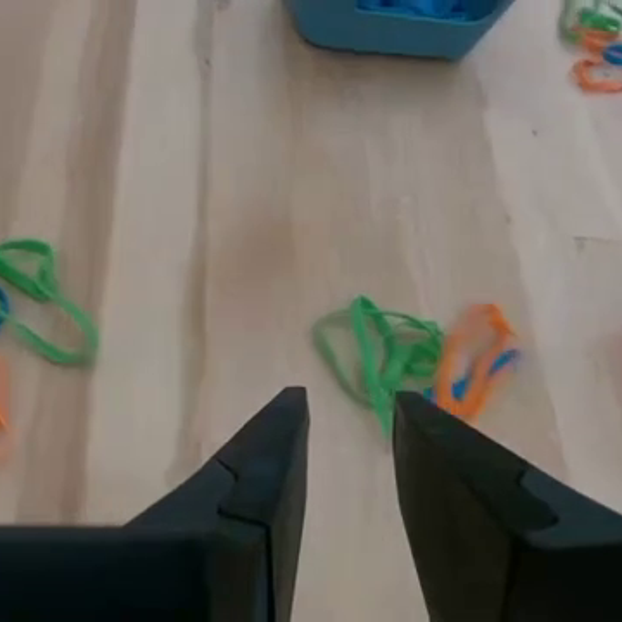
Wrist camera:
For the arm to point straight at the blue basket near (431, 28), its up/down shift in the gripper's own frame is 0.10 m up.
The left-right offset of the blue basket with respect to the end effector is 0.07 m right.
Along the camera's viewing axis, the blue basket is 0.36 m out.
